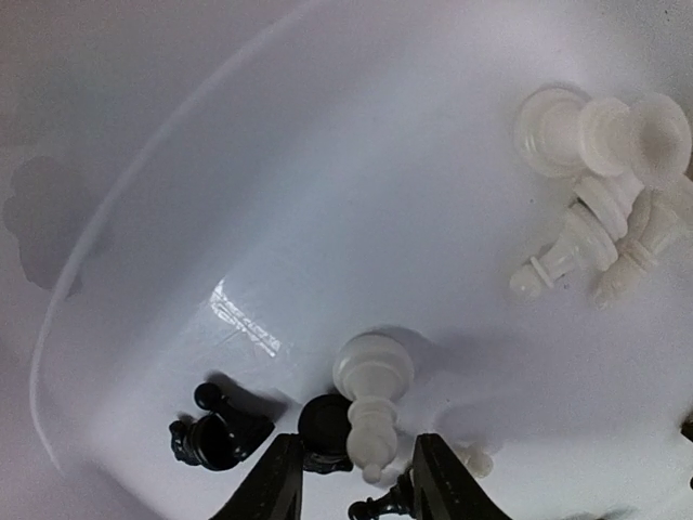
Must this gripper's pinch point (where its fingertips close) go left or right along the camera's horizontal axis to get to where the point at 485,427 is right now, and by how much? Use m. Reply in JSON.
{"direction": "right", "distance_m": 0.037}

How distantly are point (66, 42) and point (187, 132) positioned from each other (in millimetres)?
56

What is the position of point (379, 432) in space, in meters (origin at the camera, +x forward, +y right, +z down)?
(0.067, 0.005, 0.035)

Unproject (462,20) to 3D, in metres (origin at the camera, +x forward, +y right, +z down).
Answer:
(0.061, 0.022, -0.048)

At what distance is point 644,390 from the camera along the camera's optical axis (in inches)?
3.41

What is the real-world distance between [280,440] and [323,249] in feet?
0.16

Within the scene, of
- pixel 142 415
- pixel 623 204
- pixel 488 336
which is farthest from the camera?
pixel 142 415

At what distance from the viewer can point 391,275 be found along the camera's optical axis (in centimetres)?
8.1

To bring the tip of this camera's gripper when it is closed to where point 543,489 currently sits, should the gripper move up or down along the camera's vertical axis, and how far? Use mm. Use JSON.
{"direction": "down", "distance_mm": 30}

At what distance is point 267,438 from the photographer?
0.10m

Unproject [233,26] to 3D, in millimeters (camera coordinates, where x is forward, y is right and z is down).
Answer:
(69, -27, -52)

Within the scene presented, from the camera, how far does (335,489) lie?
10.8 centimetres

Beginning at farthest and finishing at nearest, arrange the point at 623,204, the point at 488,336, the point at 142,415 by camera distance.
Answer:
the point at 142,415 → the point at 488,336 → the point at 623,204

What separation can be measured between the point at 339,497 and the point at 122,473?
0.10 m

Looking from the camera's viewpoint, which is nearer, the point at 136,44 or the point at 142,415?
the point at 136,44

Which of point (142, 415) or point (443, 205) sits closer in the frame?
point (443, 205)

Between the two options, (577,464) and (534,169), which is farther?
(577,464)

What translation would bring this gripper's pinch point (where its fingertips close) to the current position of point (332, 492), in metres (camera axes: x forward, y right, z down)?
(0.017, -0.008, 0.026)

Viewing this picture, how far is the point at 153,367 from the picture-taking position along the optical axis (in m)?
0.10

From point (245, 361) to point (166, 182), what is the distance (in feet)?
0.17

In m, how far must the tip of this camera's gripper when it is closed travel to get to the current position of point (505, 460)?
0.05

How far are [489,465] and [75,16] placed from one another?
0.18 metres

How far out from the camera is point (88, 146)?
0.08 meters

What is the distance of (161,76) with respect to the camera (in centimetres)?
7.3

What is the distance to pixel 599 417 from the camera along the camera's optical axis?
91 millimetres

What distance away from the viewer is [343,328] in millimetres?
87

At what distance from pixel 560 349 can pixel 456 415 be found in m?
0.03
